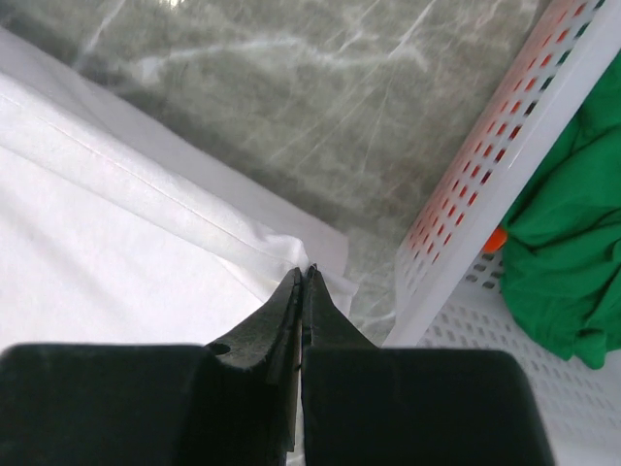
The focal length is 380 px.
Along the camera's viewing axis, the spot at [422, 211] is 23.7 centimeters out.
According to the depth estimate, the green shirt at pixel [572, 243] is 22.3 centimeters from the camera.
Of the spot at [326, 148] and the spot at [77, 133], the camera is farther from the spot at [326, 148].
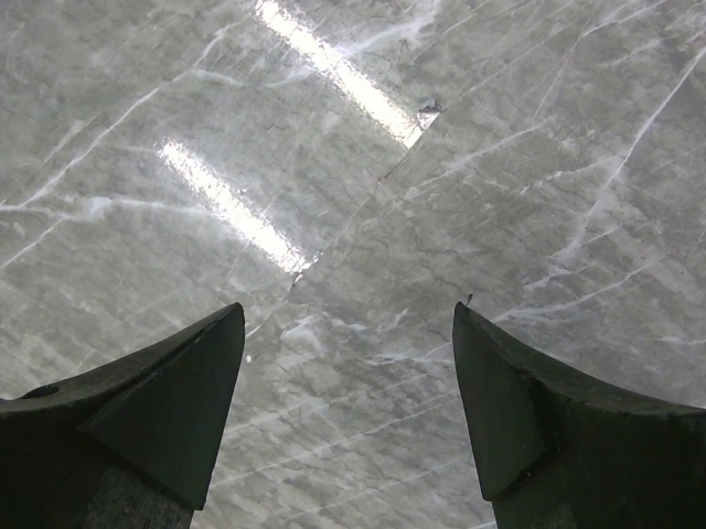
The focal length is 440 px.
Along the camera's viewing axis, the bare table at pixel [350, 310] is 22.9 centimeters out.
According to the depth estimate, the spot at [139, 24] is 22.1 centimeters from the camera.
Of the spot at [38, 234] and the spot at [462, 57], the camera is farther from the spot at [38, 234].
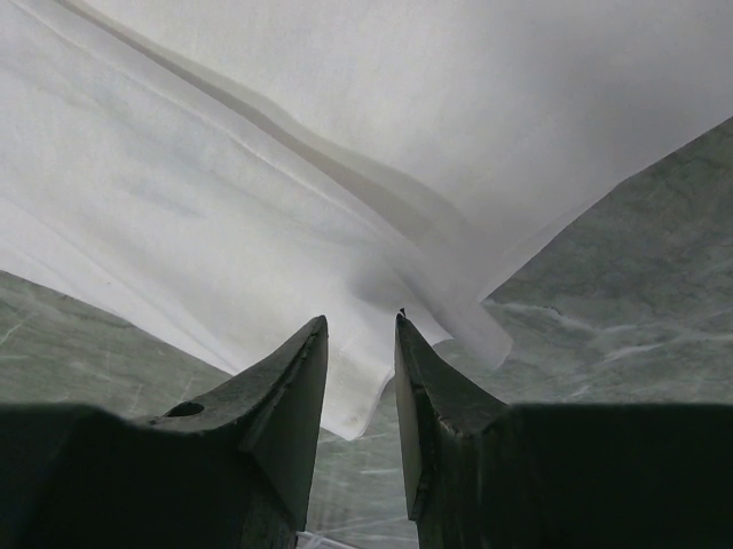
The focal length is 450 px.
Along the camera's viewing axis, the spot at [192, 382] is 23.9 centimeters out.
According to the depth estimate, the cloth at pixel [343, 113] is 12.7 centimeters from the camera.
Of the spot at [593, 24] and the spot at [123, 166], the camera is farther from the spot at [123, 166].
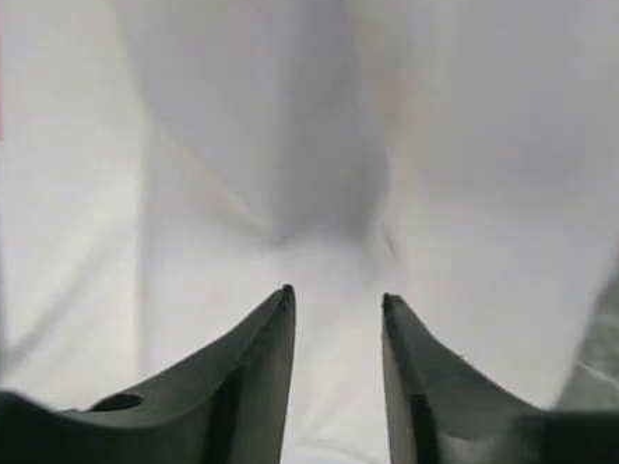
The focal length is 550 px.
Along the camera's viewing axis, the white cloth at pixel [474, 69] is 17.2 centimeters out.
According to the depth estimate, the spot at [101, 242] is 22.2 centimeters from the camera.
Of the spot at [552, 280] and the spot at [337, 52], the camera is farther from the spot at [552, 280].
